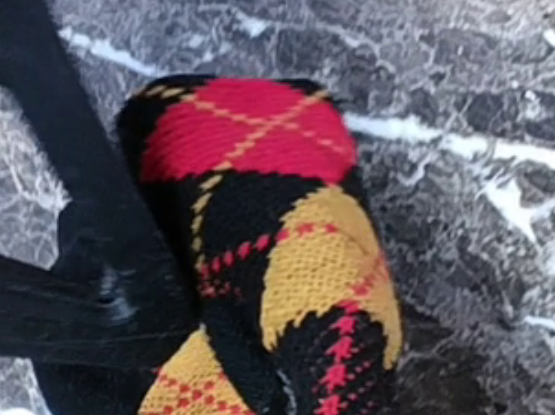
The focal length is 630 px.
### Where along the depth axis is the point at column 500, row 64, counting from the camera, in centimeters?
~17.4 cm.

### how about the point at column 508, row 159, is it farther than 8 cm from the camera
Yes.

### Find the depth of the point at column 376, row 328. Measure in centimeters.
~8.1 cm.

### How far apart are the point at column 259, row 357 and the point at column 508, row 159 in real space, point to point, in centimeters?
~10.2 cm.

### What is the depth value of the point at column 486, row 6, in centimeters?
~18.1 cm.

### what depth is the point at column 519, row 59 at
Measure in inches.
~6.8 in.

